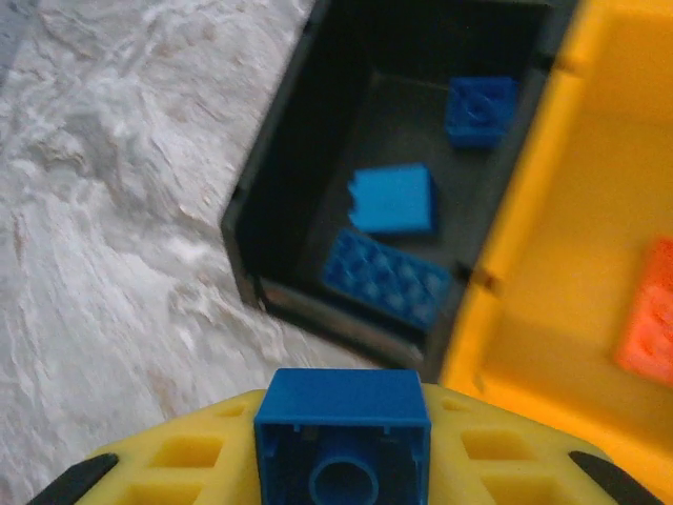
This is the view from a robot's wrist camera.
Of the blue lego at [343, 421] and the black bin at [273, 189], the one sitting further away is the black bin.
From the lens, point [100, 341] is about 31 cm away.
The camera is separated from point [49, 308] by 34 cm.
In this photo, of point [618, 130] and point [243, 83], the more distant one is point [243, 83].
